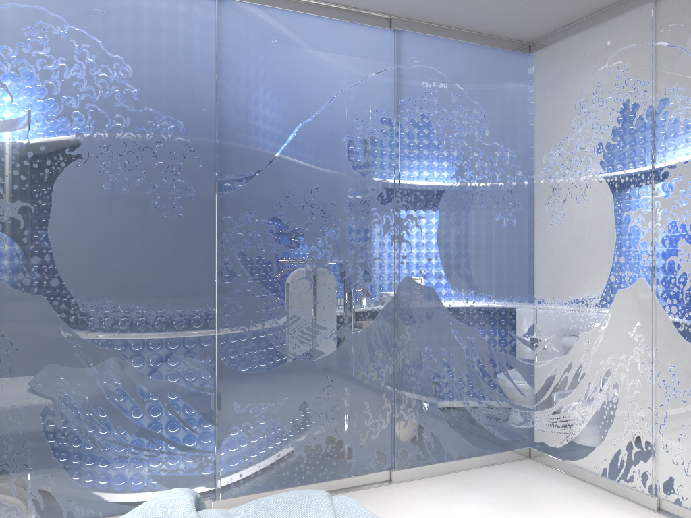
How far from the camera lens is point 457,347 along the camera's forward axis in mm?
3713

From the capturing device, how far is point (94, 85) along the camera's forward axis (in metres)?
2.87

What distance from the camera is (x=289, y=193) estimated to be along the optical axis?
3.27 meters

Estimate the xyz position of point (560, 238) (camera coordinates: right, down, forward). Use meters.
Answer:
(1.34, -0.13, 3.72)

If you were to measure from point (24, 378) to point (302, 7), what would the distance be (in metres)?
2.36

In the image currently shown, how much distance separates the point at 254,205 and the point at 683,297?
7.37 ft

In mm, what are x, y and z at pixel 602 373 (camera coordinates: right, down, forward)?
(1474, 661, 3436)

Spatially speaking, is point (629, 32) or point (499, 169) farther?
point (499, 169)

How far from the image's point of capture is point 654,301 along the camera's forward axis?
3142 mm

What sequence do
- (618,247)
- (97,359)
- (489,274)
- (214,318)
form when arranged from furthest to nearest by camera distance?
(489,274) > (618,247) > (214,318) > (97,359)

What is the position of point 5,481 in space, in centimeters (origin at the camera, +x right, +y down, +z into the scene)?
(-154, 101, 271)

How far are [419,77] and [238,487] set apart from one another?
254cm

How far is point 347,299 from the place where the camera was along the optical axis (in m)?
3.42

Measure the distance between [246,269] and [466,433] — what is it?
1747 millimetres

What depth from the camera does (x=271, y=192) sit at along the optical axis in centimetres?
322

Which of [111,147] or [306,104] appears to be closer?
[111,147]

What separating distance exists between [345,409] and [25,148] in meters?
2.11

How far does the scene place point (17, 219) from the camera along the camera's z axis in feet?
8.95

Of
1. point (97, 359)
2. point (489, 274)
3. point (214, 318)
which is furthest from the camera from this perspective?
point (489, 274)

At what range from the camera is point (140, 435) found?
9.70ft

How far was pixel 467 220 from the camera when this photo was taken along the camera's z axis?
3.75 meters

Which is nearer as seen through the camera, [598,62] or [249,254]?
[249,254]

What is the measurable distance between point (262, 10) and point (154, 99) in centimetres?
77
